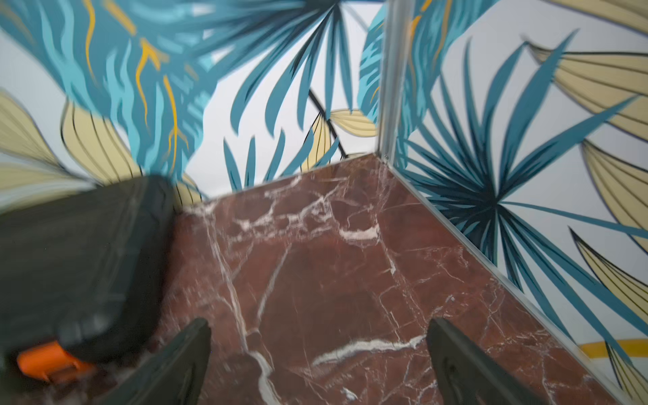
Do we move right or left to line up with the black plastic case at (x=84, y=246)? left
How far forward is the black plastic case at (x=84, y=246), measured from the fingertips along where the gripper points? approximately 17 centimeters
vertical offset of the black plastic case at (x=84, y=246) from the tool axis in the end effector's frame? down 9 centimeters
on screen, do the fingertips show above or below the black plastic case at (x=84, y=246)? below
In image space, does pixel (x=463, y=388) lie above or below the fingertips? below
